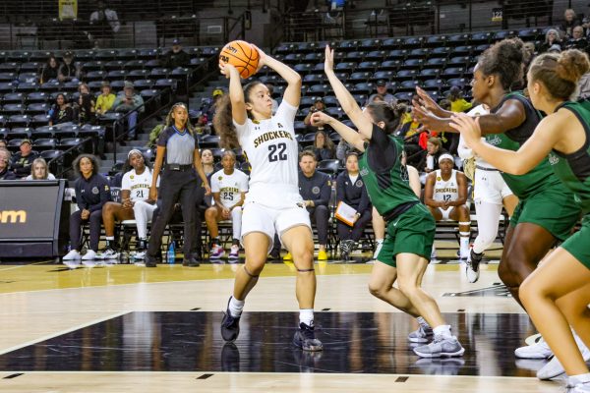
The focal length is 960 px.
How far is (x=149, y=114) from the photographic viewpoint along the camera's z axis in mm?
20500

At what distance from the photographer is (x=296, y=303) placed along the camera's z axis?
8141 millimetres

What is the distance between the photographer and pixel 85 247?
15.5 m

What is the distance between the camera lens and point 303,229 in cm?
596

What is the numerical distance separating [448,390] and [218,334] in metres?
2.21

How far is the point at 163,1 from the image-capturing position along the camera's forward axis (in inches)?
1003

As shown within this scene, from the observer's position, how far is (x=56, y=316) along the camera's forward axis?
7.47 metres

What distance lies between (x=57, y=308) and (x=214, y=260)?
483 centimetres

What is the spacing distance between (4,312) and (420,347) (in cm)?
379

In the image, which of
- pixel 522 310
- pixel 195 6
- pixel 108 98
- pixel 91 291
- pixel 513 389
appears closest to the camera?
pixel 513 389

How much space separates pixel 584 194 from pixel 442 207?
8.07 m

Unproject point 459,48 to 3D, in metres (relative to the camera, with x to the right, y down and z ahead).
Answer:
(3.43, -3.08, 20.06)

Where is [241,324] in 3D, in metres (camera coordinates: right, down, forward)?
(-0.38, 0.91, 6.84)

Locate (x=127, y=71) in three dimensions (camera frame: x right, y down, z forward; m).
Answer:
(-3.88, -2.90, 22.31)

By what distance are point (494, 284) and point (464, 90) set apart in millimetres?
8667

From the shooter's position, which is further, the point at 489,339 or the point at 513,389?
the point at 489,339

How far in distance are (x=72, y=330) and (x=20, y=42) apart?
2026 centimetres

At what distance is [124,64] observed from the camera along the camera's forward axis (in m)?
22.6

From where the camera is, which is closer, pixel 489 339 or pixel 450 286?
pixel 489 339

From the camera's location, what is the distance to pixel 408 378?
4.90m

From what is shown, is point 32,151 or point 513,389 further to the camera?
point 32,151

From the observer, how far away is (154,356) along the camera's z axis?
564 cm

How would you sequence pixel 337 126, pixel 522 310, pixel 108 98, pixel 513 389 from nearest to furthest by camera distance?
pixel 513 389 < pixel 337 126 < pixel 522 310 < pixel 108 98
